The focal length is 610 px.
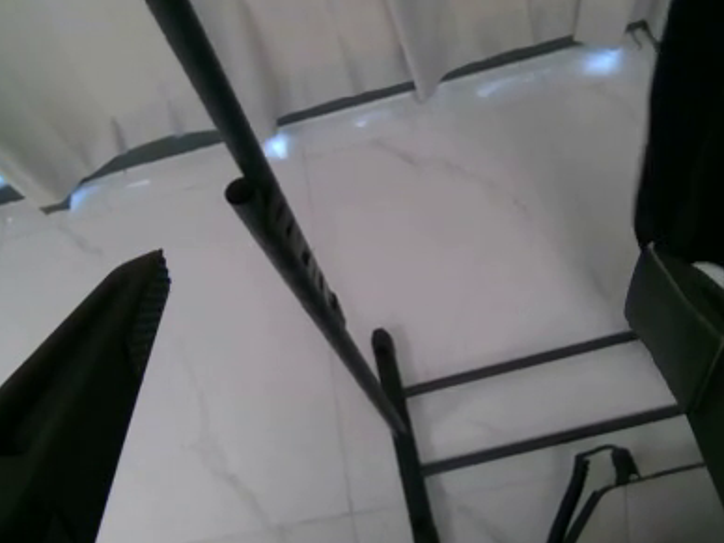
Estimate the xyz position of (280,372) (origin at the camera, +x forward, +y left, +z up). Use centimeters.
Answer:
(117.0, 15.7, -19.5)

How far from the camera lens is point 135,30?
119.0 cm

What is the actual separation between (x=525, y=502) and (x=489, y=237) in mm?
502

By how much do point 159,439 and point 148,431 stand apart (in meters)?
0.03

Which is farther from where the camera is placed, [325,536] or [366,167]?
[366,167]

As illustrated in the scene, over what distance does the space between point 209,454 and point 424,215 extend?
2.081 ft

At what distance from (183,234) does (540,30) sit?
914mm

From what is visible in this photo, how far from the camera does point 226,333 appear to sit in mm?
1234

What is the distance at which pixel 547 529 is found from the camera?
951 millimetres

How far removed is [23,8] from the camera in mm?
1111

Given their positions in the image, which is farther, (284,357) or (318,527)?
(284,357)

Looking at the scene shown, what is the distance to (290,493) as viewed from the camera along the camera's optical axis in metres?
1.06

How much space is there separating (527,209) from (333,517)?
2.278 ft

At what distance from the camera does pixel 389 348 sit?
1.12 m

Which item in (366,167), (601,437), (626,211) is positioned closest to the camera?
(601,437)

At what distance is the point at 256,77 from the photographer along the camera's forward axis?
1.30m

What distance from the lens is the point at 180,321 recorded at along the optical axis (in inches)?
49.92

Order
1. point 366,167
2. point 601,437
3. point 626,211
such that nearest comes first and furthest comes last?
point 601,437 → point 626,211 → point 366,167

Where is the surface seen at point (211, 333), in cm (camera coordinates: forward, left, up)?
(124.1, 30.8, -12.7)

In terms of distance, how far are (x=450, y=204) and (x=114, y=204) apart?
801mm

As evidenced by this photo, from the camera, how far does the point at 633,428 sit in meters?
1.00

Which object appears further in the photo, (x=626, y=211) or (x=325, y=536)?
(x=626, y=211)

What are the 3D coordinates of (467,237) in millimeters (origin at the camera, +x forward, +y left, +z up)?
(1228, -210, 67)
